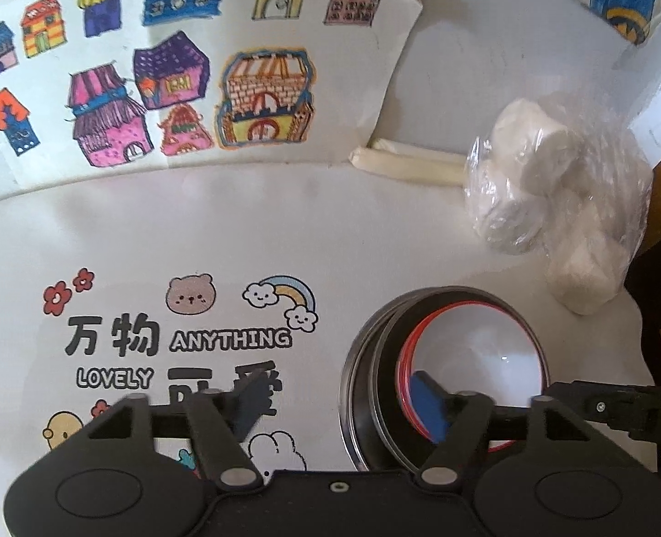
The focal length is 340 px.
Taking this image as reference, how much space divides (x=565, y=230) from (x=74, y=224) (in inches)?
17.81

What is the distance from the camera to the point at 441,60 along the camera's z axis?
0.24 metres

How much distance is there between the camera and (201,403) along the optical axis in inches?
3.45

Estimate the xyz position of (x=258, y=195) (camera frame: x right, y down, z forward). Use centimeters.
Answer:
(-6.3, -6.5, 29.4)

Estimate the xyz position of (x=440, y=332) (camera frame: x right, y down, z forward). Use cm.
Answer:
(6.2, 3.6, 18.5)

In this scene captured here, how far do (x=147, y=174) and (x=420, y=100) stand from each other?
0.862 ft

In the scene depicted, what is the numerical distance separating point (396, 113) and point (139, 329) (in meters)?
0.28

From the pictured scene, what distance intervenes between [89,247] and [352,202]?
0.24 meters

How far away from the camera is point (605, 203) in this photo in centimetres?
21.1

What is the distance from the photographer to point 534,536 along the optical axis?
0.03 m

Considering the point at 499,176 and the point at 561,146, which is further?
the point at 499,176

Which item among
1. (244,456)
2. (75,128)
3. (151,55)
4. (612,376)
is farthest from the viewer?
(612,376)

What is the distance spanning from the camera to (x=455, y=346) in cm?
18.3

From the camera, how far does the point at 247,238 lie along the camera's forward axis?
272mm

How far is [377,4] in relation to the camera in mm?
192

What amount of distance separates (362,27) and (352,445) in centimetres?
28.5

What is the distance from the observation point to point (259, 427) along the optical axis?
20.6 centimetres

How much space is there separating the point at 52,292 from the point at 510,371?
349 millimetres

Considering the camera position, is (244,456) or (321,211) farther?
(321,211)

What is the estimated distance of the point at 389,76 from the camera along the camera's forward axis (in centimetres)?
25.3

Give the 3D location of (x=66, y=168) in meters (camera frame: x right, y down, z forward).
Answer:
(-0.264, -0.106, 0.257)

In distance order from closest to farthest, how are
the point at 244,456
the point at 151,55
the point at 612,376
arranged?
1. the point at 244,456
2. the point at 151,55
3. the point at 612,376

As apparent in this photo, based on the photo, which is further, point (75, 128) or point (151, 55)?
point (75, 128)
